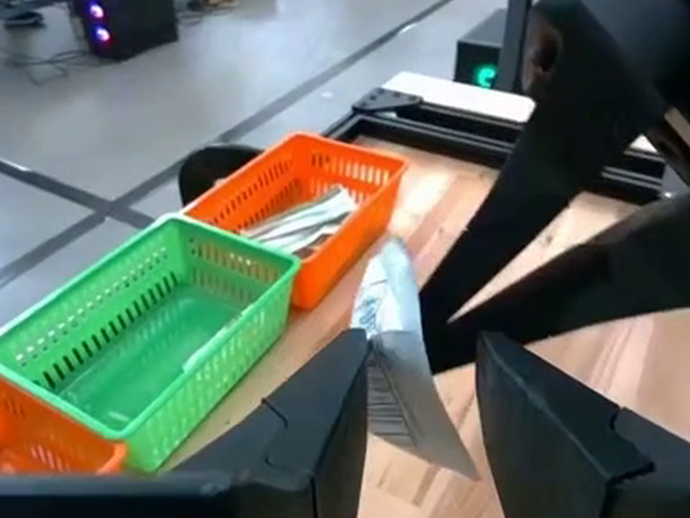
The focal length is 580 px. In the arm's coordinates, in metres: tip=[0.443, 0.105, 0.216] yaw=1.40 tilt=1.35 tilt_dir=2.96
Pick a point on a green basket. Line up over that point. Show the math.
Green basket: pixel (132, 349)
Where the gripper would land: (423, 438)
Gap right in the image ~ -0.165 m
Gap up in the image ~ 0.204 m
Image right, in the arm's axes = (cos(yaw), sin(yaw)) = (cos(1.40), sin(1.40)) = (0.170, 0.985)
Image up, in the arm's axes = (-sin(yaw), cos(yaw)) = (-0.985, 0.170)
Move = gap right * image right + gap up * image up = -0.165 * (0.170, 0.985) + 0.204 * (-0.985, 0.170) = (-0.229, -0.128) m
Target = tip + move = (0.443, 0.105) + (-0.229, -0.128) = (0.214, -0.023) m
Length of the move = sqrt((-0.229)**2 + (-0.128)**2) = 0.262 m
Lined up before the move (within 0.02 m)? 0.262 >= 0.02, so no
